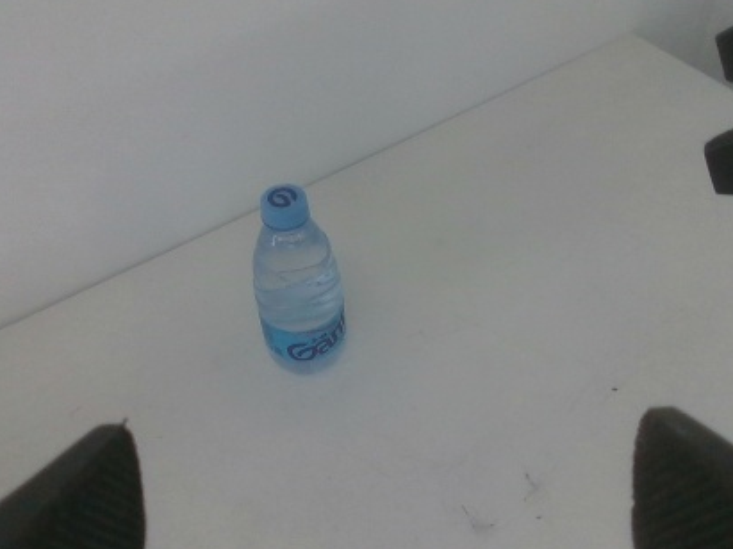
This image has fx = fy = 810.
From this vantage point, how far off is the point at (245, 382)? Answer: 64.0 centimetres.
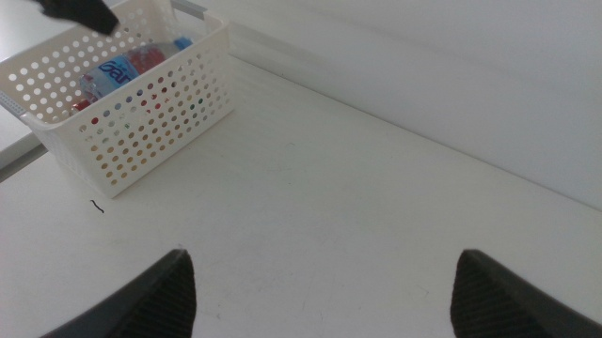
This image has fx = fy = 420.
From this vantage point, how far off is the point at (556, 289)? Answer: 44.8 centimetres.
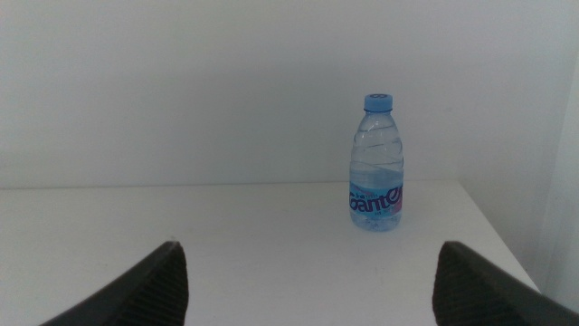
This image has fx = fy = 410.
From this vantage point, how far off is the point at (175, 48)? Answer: 58.2 centimetres.
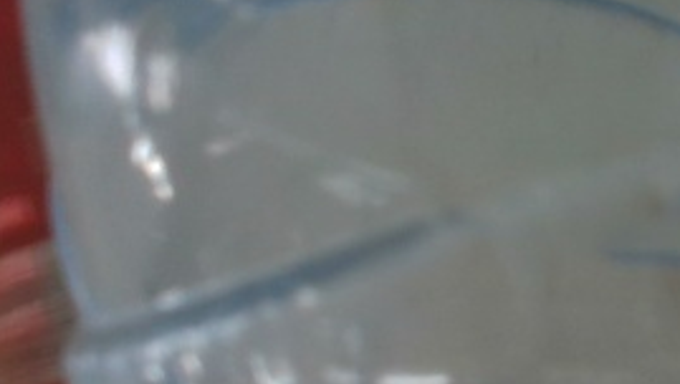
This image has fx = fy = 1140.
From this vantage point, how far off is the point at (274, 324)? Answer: 25.8 centimetres.
